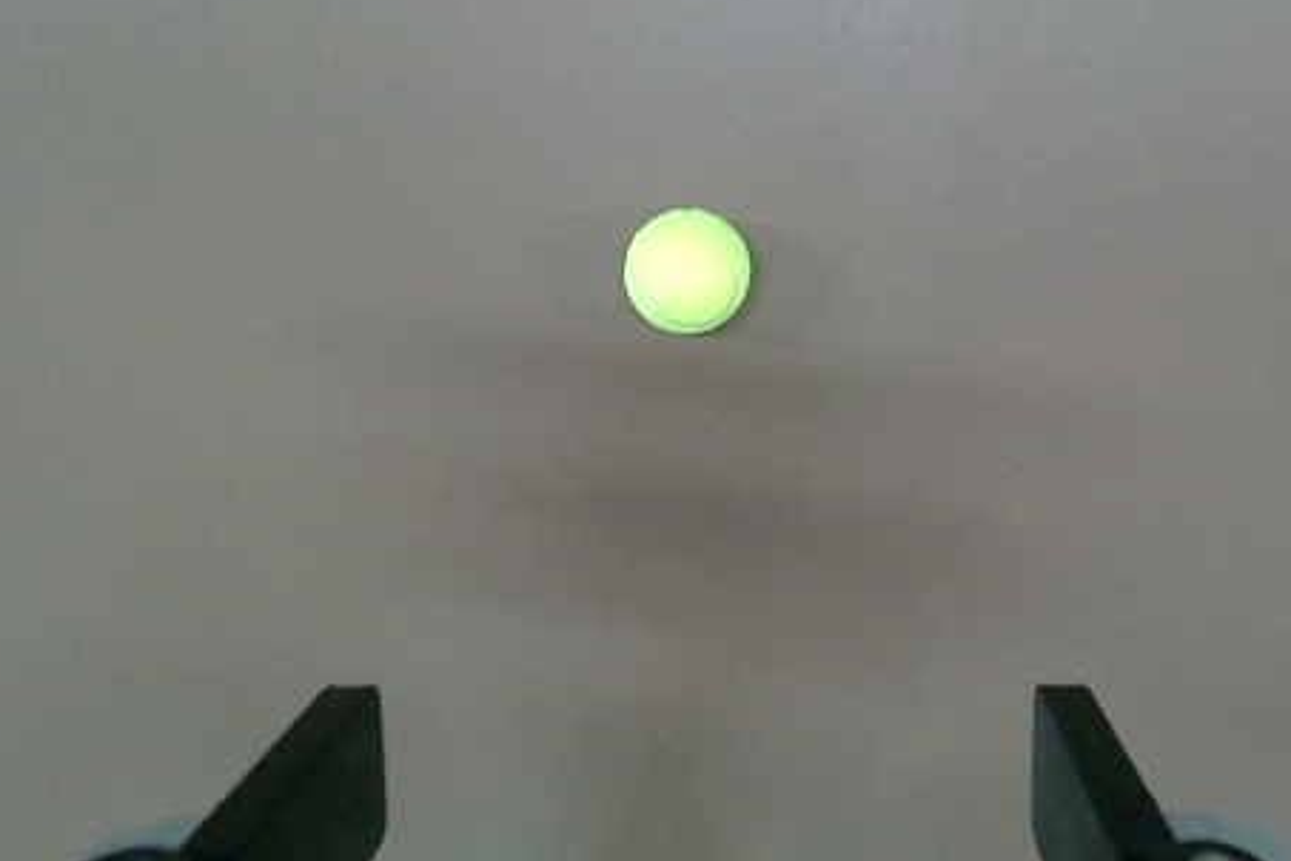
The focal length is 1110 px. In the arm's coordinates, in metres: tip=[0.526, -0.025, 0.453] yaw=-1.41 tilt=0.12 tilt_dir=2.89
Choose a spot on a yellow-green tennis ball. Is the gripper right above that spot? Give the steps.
Yellow-green tennis ball: pixel (688, 258)
Where the gripper would land: (801, 239)
Gap right in the image: about -0.056 m
Gap up in the image: about -0.001 m
Image right, in the arm's axes = (cos(yaw), sin(yaw)) = (cos(-1.41), sin(-1.41)) = (0.160, -0.987)
Image up, in the arm's axes = (-sin(yaw), cos(yaw)) = (0.987, 0.160)
Move = gap right * image right + gap up * image up = -0.056 * (0.160, -0.987) + (-0.001) * (0.987, 0.160) = (-0.010, 0.055) m
Target = tip + move = (0.526, -0.025) + (-0.010, 0.055) = (0.516, 0.030) m
Length of the move = sqrt((-0.010)^2 + 0.055^2) = 0.056 m
Lined up (within 0.02 m)? 0.056 >= 0.02, so no
